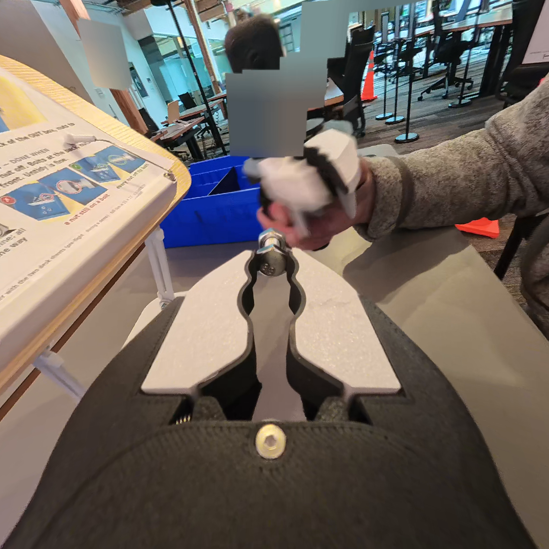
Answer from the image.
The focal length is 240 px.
Give me the range from the camera to the point at (524, 159). Report lengths in cm. Answer in a sentence.
=> The depth is 29.0 centimetres.
Distance from camera: which is greater, the point at (376, 117) or the point at (110, 157)? Answer in a sentence.
=> The point at (376, 117) is the more distant one.
Give me the range from the camera to the point at (392, 33). Report lengths in cm. Tell me briefly.
=> Maybe 376.9 centimetres.
From this vantage point, how far off is the point at (229, 34)? Report lengths in cm. Answer in a sentence.
=> I'd estimate 18.3 centimetres.
